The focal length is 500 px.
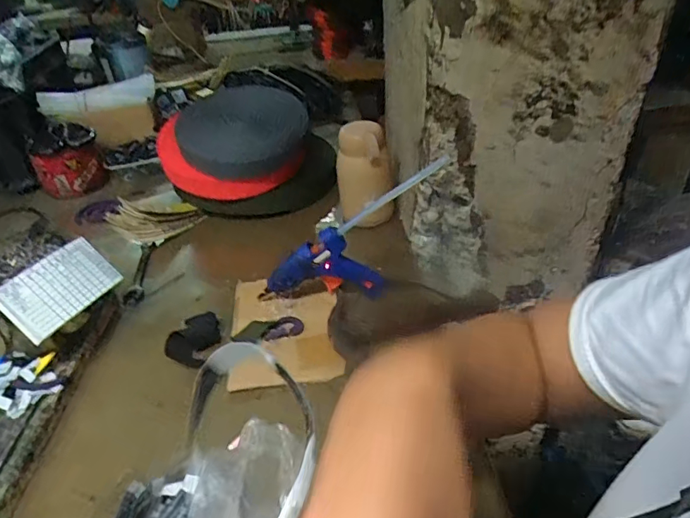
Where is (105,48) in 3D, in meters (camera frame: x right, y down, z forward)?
(-0.508, -0.446, 1.056)

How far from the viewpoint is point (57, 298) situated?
1.593ft

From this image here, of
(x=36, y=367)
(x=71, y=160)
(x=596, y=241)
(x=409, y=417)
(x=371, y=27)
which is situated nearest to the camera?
(x=409, y=417)

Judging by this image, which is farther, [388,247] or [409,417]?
[388,247]

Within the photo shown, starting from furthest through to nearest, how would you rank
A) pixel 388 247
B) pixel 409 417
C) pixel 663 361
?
pixel 388 247
pixel 663 361
pixel 409 417

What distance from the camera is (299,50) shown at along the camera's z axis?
1486mm

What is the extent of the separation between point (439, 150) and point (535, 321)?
0.744ft

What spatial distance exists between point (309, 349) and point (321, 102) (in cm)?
77.4

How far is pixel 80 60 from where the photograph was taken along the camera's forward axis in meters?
1.32

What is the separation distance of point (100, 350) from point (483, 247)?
448mm

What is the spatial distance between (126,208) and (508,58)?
53.3 centimetres

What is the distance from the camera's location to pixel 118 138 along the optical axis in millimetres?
995

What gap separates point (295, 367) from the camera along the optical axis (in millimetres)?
503

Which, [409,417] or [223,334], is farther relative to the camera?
[223,334]

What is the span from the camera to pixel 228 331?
565mm

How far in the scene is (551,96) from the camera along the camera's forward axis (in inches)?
18.52

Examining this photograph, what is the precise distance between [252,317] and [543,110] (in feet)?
1.22

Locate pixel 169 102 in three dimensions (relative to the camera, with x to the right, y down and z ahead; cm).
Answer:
(-36.3, -32.3, 102.8)

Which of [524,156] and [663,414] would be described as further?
[524,156]

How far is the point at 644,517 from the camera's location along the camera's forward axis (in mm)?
210

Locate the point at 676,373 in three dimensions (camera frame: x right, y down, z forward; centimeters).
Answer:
(16.2, 5.6, 24.3)

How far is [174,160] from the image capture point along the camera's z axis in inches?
28.41

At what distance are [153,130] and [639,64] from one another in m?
0.86
